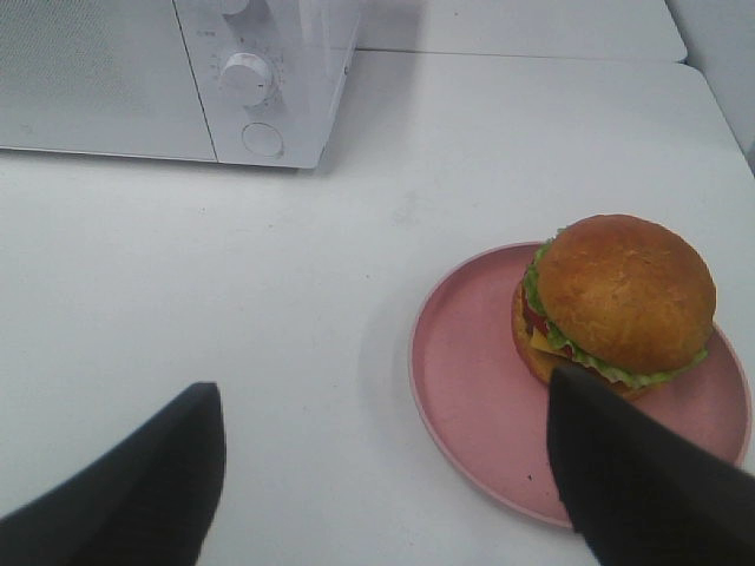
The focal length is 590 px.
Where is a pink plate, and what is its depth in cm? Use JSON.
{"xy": [480, 401], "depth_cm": 39.2}
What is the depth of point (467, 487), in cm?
36.0
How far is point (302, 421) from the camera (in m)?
0.386
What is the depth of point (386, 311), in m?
0.446
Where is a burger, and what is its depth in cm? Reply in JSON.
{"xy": [615, 297], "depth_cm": 35.3}
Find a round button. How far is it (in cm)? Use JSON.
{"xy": [263, 140], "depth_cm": 51.6}
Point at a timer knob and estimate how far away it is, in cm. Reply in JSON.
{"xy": [248, 79], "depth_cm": 45.4}
